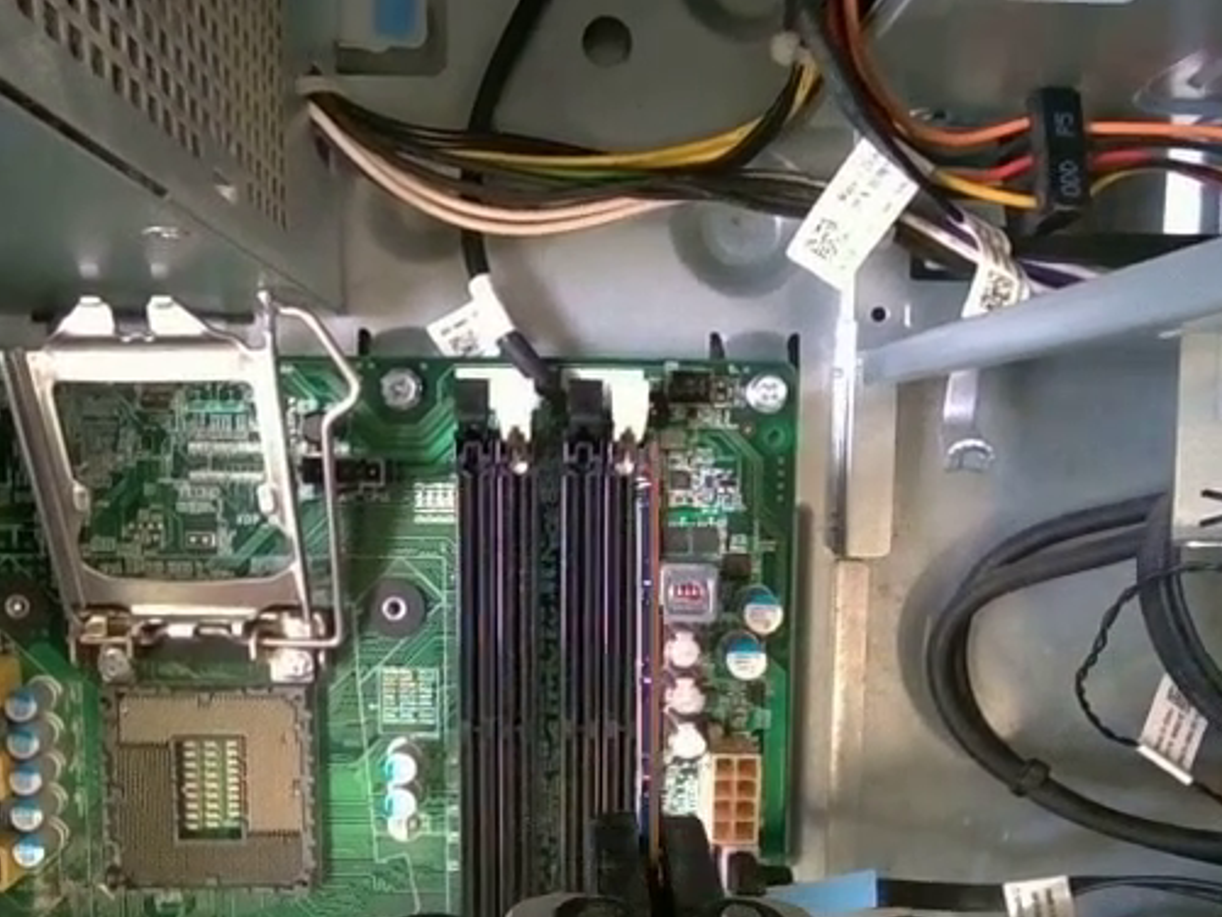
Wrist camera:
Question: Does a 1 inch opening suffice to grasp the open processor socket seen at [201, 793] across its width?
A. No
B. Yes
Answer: A.

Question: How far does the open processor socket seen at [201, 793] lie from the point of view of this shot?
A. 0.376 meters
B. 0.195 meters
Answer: B.

